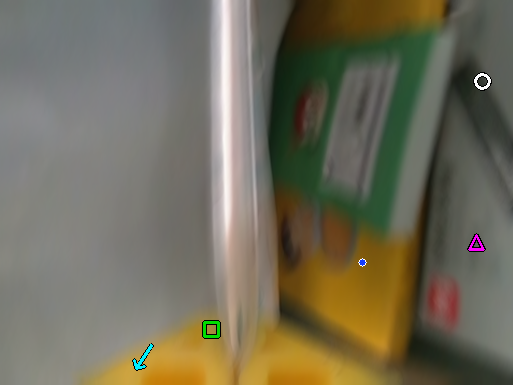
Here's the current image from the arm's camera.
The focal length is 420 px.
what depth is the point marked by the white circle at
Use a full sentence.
The point marked by the white circle lies at roughly 169 mm from the camera.

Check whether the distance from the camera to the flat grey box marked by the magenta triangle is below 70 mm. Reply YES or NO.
NO

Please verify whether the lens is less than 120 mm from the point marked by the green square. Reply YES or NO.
YES

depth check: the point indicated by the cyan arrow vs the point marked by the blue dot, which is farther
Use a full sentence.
Of the point indicated by the cyan arrow and the point marked by the blue dot, the one with the larger depth is the point marked by the blue dot.

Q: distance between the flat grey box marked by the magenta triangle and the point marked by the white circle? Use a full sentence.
In the real scene, the flat grey box marked by the magenta triangle and the point marked by the white circle are separated by 63 mm, point to point.

